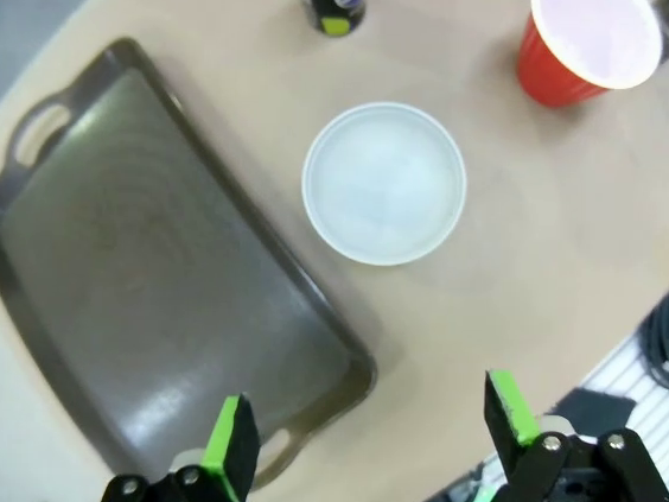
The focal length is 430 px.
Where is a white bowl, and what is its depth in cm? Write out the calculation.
Location: (384, 178)
Edges: (384, 102), (384, 265)
Span in pixels = 265 - 102 = 163 px
Physical span: about 12.9 cm
Distance from the camera = focal length * physical span / span in pixels = 430 * 12.9 / 163 = 34.0 cm
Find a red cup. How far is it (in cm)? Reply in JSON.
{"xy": [592, 42], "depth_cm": 24.0}
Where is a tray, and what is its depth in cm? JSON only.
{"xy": [157, 300], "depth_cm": 32.6}
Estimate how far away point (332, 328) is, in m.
0.333
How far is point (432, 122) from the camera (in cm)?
32.8
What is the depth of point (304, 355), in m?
0.332
